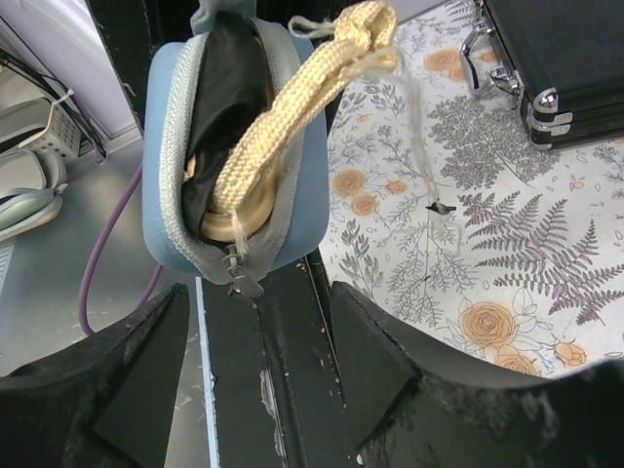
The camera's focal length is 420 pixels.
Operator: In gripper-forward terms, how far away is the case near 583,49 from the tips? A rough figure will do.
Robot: ~29 cm
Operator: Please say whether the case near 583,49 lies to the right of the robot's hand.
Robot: yes
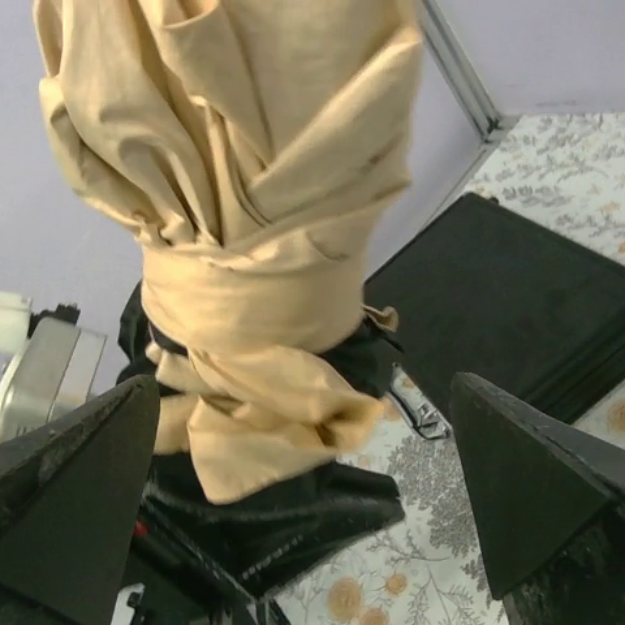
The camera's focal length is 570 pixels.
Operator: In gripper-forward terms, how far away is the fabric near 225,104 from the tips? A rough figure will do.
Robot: ~2 cm
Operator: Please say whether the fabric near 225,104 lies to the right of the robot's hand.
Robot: no
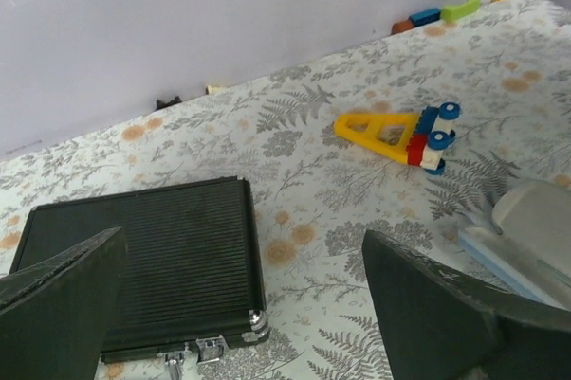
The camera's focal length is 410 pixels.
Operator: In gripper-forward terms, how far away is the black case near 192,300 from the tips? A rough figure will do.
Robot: ~10 cm
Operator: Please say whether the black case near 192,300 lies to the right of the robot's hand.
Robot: no
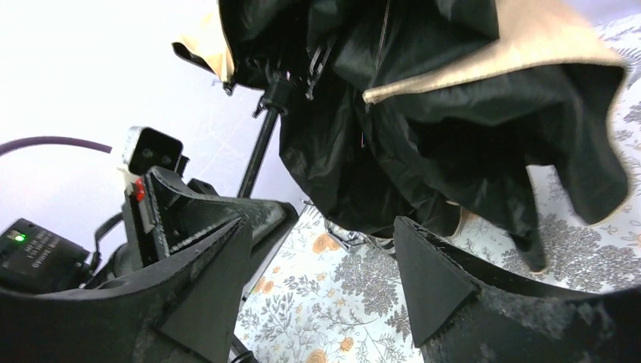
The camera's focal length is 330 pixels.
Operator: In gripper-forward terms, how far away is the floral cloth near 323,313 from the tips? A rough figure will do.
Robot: ~9 cm
